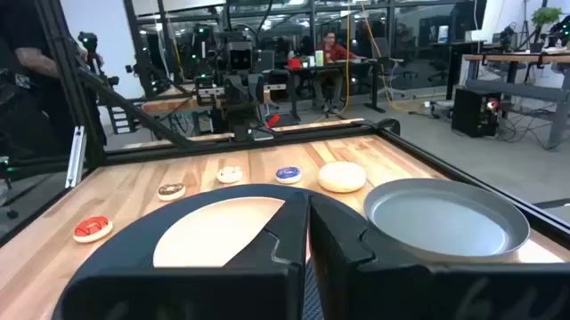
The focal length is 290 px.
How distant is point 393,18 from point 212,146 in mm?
4376

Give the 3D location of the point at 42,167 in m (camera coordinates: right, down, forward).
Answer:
(-0.605, 0.021, 0.719)

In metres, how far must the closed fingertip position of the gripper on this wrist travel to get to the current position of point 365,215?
0.308

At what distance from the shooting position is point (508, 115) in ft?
11.809

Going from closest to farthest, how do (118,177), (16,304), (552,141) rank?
1. (16,304)
2. (118,177)
3. (552,141)

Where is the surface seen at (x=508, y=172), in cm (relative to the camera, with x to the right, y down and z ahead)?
(191.4, 11.8, 243.1)

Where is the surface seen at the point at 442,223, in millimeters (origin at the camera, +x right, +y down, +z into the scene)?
(215, 88, 389)

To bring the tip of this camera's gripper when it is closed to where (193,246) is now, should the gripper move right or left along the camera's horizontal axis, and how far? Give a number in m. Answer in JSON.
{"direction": "left", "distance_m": 0.127}

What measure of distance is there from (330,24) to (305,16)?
373mm

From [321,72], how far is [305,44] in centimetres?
50.7

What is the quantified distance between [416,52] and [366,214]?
4.683 m

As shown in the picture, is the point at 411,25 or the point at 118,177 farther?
the point at 411,25

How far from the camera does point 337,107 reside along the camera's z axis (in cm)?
431.6

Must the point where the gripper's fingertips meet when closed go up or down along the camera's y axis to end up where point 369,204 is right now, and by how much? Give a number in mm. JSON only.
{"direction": "down", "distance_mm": 49}

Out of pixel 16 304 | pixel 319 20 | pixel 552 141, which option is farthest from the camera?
pixel 319 20

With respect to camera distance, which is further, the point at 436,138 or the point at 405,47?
the point at 405,47

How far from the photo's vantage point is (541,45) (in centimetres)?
295.8

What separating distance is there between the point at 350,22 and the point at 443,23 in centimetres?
135.5

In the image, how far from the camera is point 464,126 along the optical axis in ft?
11.415

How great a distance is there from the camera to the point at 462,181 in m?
0.483

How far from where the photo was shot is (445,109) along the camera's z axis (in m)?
4.155

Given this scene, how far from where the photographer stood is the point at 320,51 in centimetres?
383.6

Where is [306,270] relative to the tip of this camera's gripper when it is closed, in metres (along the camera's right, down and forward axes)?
(0.015, 0.106, 0.212)

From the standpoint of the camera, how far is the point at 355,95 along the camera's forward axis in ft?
15.056

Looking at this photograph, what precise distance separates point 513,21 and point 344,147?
3915 millimetres

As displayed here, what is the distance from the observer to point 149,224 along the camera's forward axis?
17.37 inches

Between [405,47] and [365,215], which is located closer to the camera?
[365,215]
